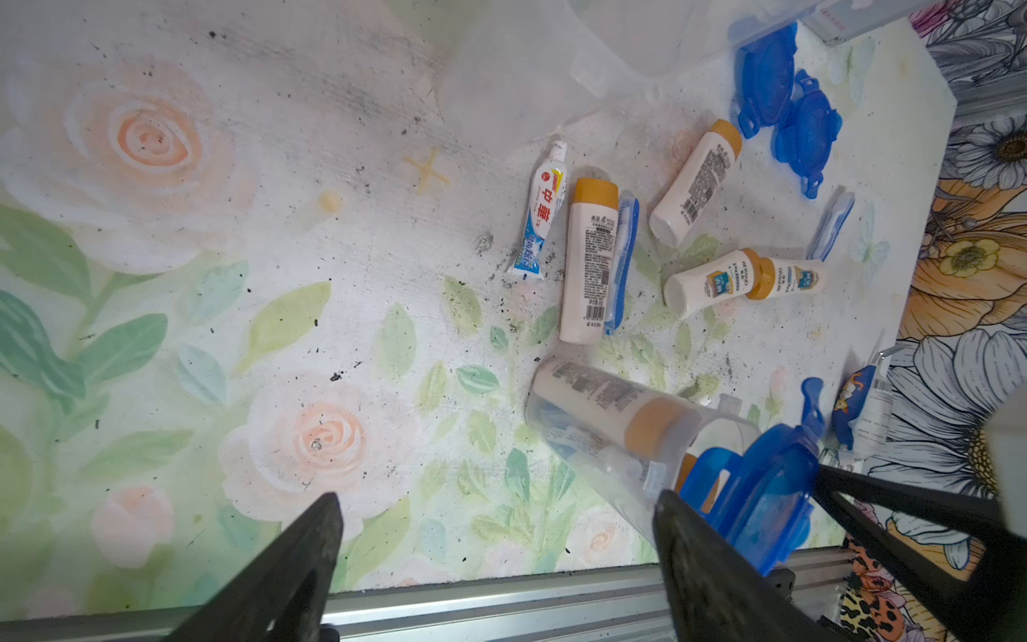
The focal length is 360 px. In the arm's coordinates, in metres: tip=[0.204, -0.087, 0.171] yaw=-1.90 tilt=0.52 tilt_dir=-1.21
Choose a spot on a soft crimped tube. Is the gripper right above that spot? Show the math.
Soft crimped tube: at (547, 195)
Spot straight below the gripper: (403, 357)
Gap right in the image ≈ 0.106 m
Gap up in the image ≈ 0.104 m
Image right, in the arm's axes = (cos(yaw), sin(yaw)) = (cos(-1.90), sin(-1.90)) = (-0.323, -0.946)
Image up, in the arm's axes = (-sin(yaw), cos(yaw)) = (0.946, -0.323)
Move = gap right · image right + gap up · image up = 0.106 · (-0.323, -0.946) + 0.104 · (0.946, -0.323) = (0.064, -0.134) m
New position = tip + move = (0.204, -0.087) + (0.064, -0.134) = (0.268, -0.221) m
Length of the move = √(0.064² + (-0.134)²) = 0.148 m
Lined up (within 0.02 m)? 0.148 ≥ 0.02, so no
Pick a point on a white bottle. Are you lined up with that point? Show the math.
White bottle: at (711, 161)
Spot straight below the gripper: (403, 357)
Gap right in the image ≈ 0.268 m
Gap up in the image ≈ 0.138 m
Image right, in the arm's axes = (cos(yaw), sin(yaw)) = (cos(-1.90), sin(-1.90)) = (-0.323, -0.946)
Image up, in the arm's axes = (-sin(yaw), cos(yaw)) = (0.946, -0.323)
Move = gap right · image right + gap up · image up = 0.268 · (-0.323, -0.946) + 0.138 · (0.946, -0.323) = (0.044, -0.298) m
New position = tip + move = (0.204, -0.087) + (0.044, -0.298) = (0.248, -0.385) m
Length of the move = √(0.044² + (-0.298)²) = 0.301 m
Lined up (within 0.02 m)? 0.301 ≥ 0.02, so no
